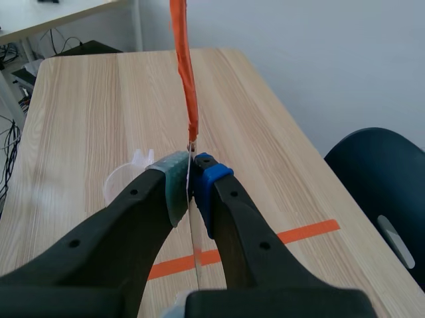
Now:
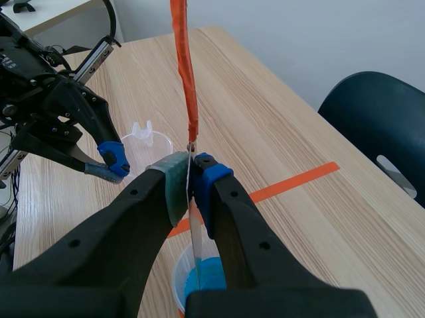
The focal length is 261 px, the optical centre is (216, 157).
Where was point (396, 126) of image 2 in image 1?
[404, 191]
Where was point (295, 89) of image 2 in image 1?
[305, 121]
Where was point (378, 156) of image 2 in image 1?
[379, 216]
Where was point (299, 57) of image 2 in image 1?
[314, 90]
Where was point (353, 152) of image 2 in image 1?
[355, 212]
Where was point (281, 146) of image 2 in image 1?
[283, 193]
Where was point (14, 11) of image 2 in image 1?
[38, 0]
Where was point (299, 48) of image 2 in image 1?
[315, 82]
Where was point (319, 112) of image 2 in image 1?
[325, 159]
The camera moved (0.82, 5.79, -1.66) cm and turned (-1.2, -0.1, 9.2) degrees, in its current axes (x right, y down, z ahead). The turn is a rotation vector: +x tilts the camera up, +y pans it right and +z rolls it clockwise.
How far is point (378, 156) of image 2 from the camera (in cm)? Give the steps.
Same point in image 1: (379, 216)
Lens distortion: small
With the camera's turn undone = (379, 216) rotated by (1.2, 0.1, -9.2) degrees = (386, 184)
Parallax in y = 184 − 156 = 28 px
Pixels from centre = 184 − 157 = 27 px
Depth = (focal length × move down − pixels from centre × move ahead) / parallax = (261 × 5.79 − 27 × (-1.66)) / 28 = (1511.19 − (-44.82)) / 28 = 1556.01 / 28 = 55.6 cm
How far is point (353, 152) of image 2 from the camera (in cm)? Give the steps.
Same point in image 1: (355, 212)
Lens distortion: small
With the camera's turn undone = (355, 212) rotated by (1.2, 0.1, -9.2) degrees = (362, 184)
Parallax in y = 184 − 152 = 32 px
Pixels from centre = 184 − 157 = 27 px
Depth = (focal length × move down − pixels from centre × move ahead) / parallax = (261 × 5.79 − 27 × (-1.66)) / 32 = (1511.19 − (-44.82)) / 32 = 1556.01 / 32 = 48.6 cm
